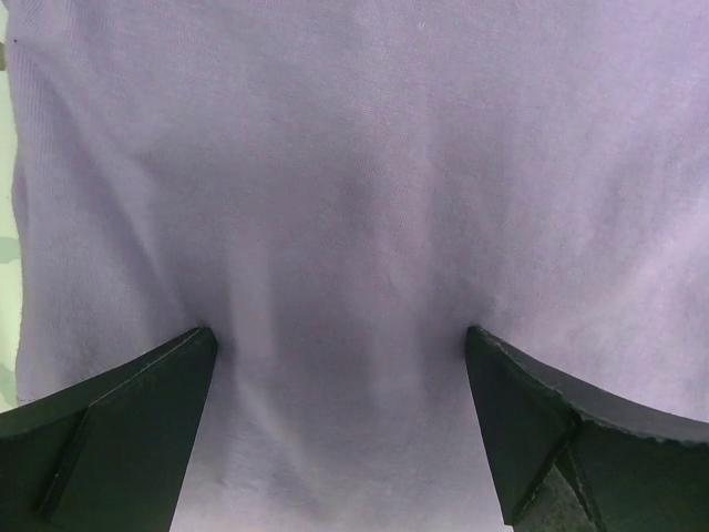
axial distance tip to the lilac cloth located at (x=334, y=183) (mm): 31
